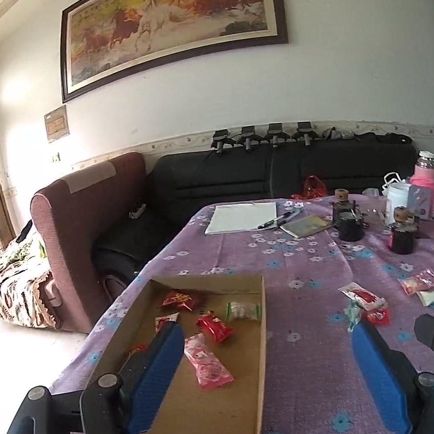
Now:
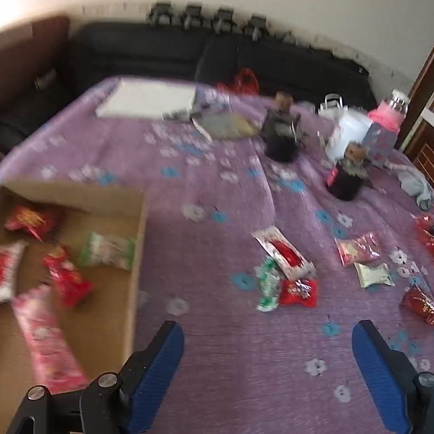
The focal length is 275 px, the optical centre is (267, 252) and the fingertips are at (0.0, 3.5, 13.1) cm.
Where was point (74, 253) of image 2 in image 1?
[218, 314]
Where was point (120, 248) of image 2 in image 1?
[251, 308]
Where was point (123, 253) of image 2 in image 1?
[253, 311]
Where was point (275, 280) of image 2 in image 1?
[357, 312]
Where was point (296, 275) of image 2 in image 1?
[372, 307]
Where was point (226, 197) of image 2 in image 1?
[317, 271]
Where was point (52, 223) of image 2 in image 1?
[196, 300]
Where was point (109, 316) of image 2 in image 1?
[246, 347]
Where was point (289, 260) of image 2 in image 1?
[366, 299]
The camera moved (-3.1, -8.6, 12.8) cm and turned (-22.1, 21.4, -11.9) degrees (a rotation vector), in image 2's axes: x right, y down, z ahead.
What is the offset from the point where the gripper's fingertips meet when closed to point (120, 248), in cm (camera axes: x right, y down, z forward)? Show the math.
In image 1: (251, 308)
Lens distortion: noticeable, but triangulation still works here
With the camera's turn undone = (251, 308) rotated by (22.1, -21.4, 11.9) degrees = (139, 183)
Shift in y = 183 - 248 = -65 px
Pixels from centre = 183 - 252 = -69 px
Depth = (focal length × move down - pixels from centre × move ahead) / shift = (275 × (-8.6) - (-69) × 12.8) / (-65) = (-2365 - (-883.2)) / (-65) = -1481.8 / (-65) = 22.8 cm
Right of the camera ≈ -13.5 cm
Down from the camera ≈ -0.3 cm
Offset = (right, down, depth) - fingertips = (-13.5, -0.3, 22.8) - (0.0, 3.5, 13.1) = (-13.5, -3.8, 9.7) cm
Would the fingertips close on that exact spot? no
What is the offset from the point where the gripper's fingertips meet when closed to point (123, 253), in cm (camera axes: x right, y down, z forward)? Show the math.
In image 1: (253, 311)
Lens distortion: noticeable, but triangulation still works here
With the camera's turn undone = (253, 311) rotated by (22.1, -21.4, 11.9) degrees = (141, 187)
Shift in y = 187 - 253 = -66 px
Pixels from centre = 187 - 252 = -65 px
Depth = (focal length × move down - pixels from centre × move ahead) / shift = (275 × (-8.6) - (-65) × 12.8) / (-66) = (-2365 - (-832)) / (-66) = -1533 / (-66) = 23.2 cm
Right of the camera ≈ -13.4 cm
Down from the camera ≈ 0.2 cm
Offset = (right, down, depth) - fingertips = (-13.4, 0.2, 23.2) - (0.0, 3.5, 13.1) = (-13.4, -3.3, 10.1) cm
Would the fingertips close on that exact spot? no
